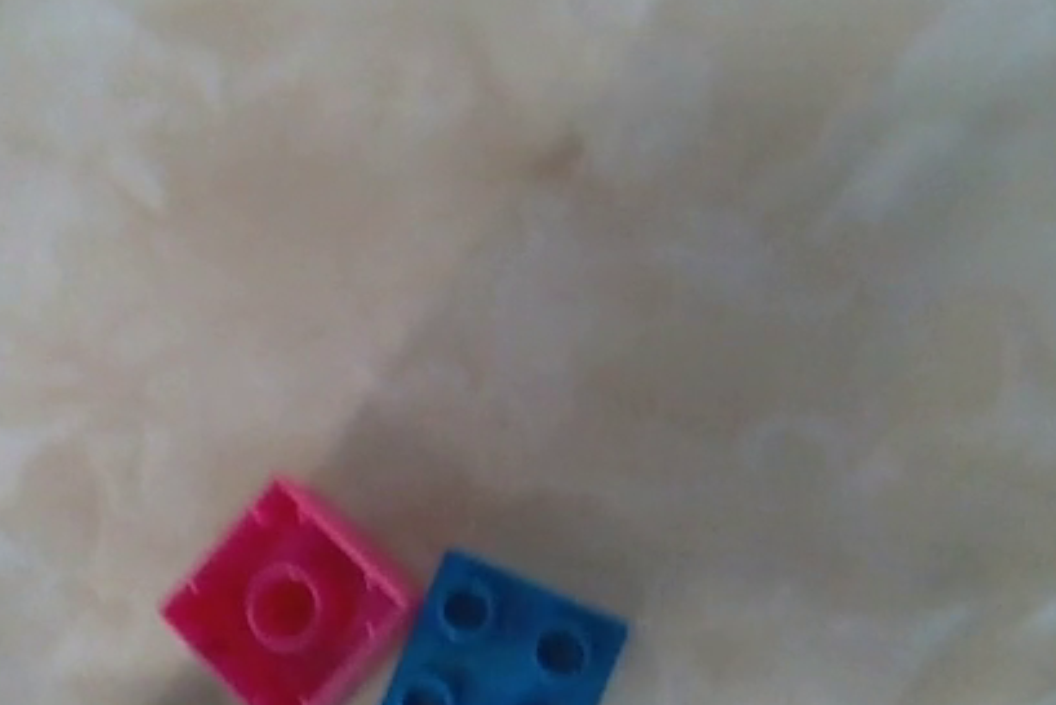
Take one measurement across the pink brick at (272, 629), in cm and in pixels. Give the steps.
Physical span ≈ 3.3 cm
Endpoints: (225, 680), (361, 536)
Apparent span = √((361 - 225)² + (680 - 536)²) = 198 px
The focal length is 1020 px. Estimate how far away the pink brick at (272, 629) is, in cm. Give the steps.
Distance = focal length · physical span / apparent span = 1020 · 3.3 / 198 = 17.0 cm
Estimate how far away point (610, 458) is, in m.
0.180
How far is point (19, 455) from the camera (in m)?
0.209
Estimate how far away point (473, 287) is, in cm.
19.0
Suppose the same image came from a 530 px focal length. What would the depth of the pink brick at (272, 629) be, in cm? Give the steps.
Distance = focal length · physical span / apparent span = 530 · 3.3 / 198 = 8.8 cm
